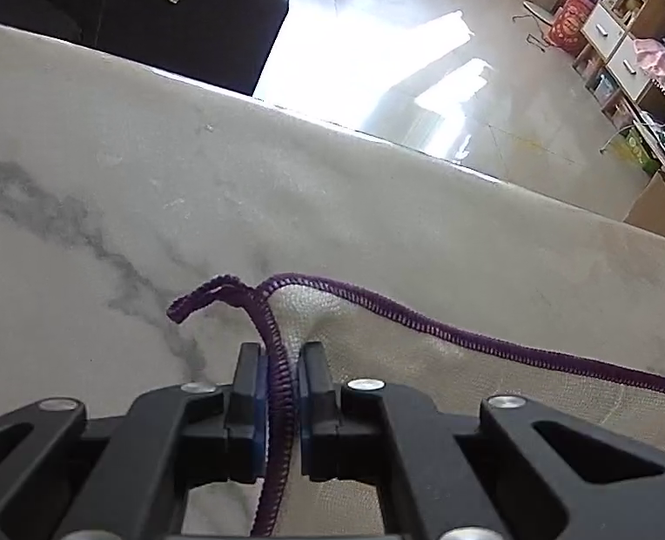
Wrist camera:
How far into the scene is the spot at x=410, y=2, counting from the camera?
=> 116.9 in
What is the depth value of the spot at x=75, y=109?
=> 12.8 in
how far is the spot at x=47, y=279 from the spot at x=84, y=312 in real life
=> 0.9 in
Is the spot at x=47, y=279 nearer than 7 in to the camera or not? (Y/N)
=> N
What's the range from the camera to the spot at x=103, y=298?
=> 10.2 in
